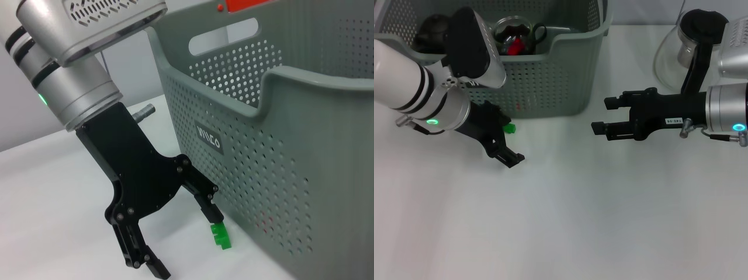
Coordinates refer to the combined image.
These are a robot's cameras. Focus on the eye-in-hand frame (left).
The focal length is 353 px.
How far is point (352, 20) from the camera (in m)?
0.447
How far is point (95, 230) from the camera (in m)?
0.410
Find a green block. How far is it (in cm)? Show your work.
Pixel: (220, 235)
Endpoints: (217, 224), (225, 249)
Size in pixels = √((225 − 217)² + (249 − 224)²) = 26 px
True size ≈ 2.5 cm
Depth = focal length × true size / size in pixels = 353 × 2.5 / 26 = 33.9 cm
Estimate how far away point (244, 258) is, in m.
0.333
